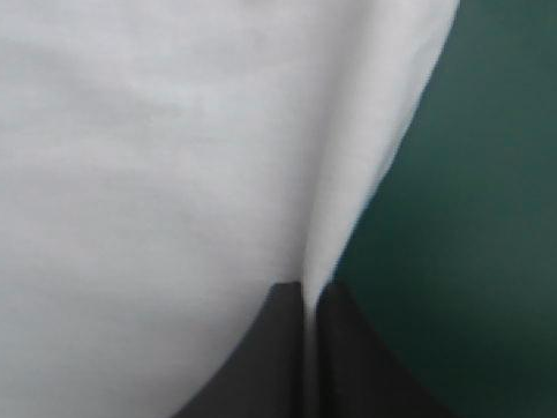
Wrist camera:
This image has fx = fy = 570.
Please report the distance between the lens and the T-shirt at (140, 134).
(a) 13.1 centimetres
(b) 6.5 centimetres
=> a
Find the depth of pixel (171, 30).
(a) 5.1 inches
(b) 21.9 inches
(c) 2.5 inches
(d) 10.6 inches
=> a
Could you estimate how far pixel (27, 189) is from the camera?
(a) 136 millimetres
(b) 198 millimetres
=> a
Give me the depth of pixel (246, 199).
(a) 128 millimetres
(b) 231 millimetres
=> a
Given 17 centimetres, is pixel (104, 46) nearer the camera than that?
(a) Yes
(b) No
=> a
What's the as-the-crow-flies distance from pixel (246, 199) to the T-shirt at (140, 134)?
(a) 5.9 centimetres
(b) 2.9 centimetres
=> b
